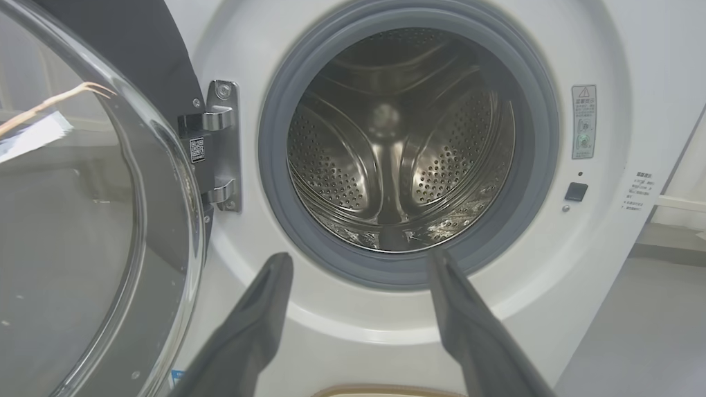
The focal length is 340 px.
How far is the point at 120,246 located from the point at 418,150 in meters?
0.597

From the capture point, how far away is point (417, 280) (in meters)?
0.434

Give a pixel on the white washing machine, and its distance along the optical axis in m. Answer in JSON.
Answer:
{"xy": [624, 68], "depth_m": 0.324}

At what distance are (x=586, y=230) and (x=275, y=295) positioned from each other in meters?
0.440

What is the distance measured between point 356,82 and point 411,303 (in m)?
0.445

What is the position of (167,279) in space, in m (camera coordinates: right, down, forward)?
(-0.127, 0.056, 0.231)

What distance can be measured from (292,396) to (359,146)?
0.490m

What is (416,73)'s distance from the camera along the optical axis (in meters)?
0.672

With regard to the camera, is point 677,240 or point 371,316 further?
point 677,240

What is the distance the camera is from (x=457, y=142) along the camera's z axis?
0.737 meters

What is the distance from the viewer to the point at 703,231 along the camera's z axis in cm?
142.1

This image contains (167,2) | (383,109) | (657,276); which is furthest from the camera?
(657,276)

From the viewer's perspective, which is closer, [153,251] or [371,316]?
[153,251]

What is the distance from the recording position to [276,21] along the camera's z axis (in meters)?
0.328

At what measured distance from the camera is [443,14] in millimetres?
323

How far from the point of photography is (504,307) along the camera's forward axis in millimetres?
440

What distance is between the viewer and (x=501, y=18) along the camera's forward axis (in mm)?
327

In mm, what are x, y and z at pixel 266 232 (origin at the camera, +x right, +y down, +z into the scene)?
(-104, 42, 409)
